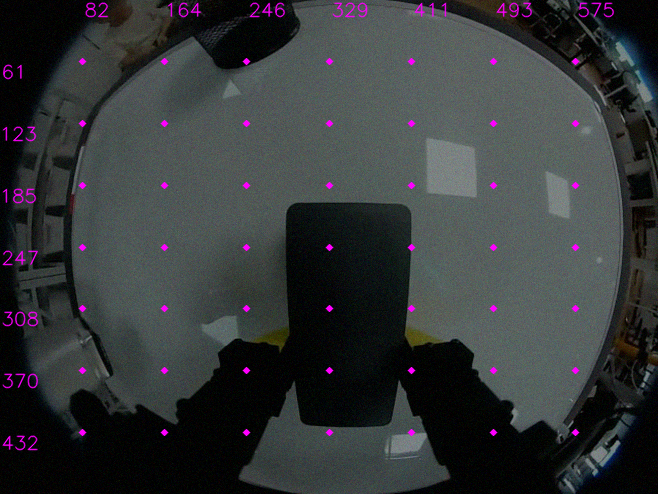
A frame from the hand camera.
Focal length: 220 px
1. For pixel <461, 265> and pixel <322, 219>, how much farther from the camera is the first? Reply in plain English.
Just about 4.4 cm.
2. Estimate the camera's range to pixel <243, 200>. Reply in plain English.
I'd say 12.2 cm.
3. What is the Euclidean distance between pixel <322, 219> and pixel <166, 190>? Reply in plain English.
Roughly 13.7 cm.
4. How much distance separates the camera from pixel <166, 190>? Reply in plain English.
I'd say 12.2 cm.
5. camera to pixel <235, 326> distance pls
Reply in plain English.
12.8 cm from the camera.
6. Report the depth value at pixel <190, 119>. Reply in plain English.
It's 11.8 cm away.
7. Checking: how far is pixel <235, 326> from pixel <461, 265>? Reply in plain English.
It's about 15.8 cm.
